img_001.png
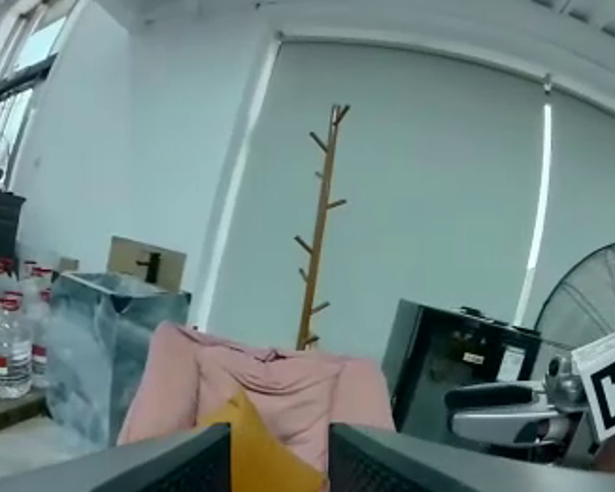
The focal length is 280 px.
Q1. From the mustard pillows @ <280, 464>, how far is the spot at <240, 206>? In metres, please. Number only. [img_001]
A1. 1.40

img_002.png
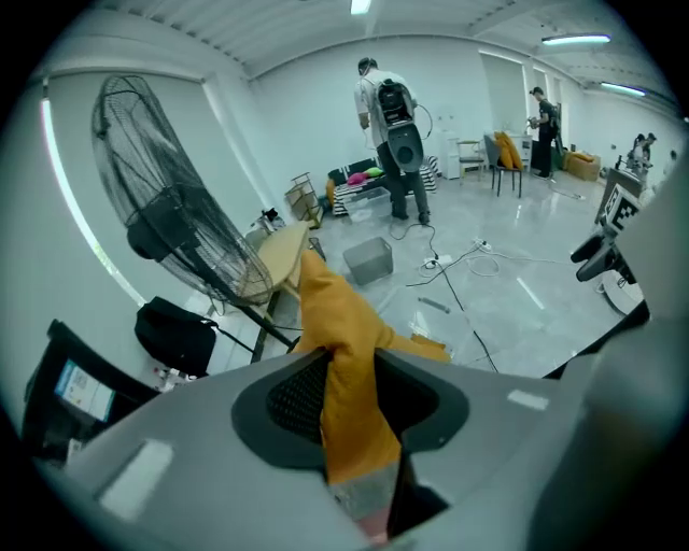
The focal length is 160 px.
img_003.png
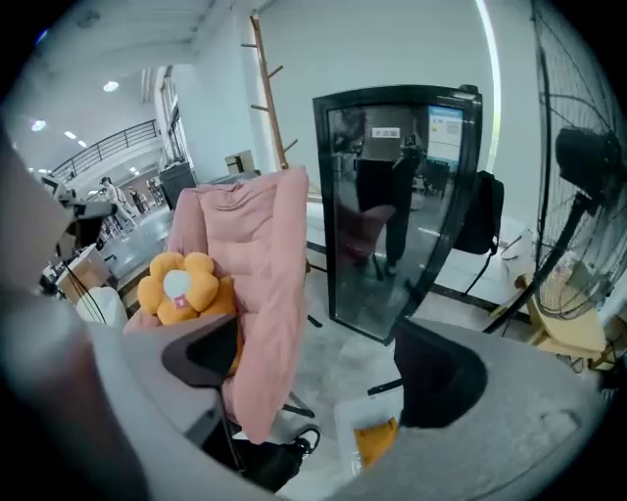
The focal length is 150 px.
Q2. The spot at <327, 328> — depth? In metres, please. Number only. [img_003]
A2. 0.83

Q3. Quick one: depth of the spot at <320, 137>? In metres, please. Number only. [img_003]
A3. 0.34

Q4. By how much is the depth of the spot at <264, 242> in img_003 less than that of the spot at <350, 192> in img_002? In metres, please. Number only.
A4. 1.74

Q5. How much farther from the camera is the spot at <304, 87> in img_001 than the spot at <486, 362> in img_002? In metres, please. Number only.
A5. 1.06

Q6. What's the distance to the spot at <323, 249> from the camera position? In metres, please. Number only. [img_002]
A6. 1.94

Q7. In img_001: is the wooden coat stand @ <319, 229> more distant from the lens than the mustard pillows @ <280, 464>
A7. yes

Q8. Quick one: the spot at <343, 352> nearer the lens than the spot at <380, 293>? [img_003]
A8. no

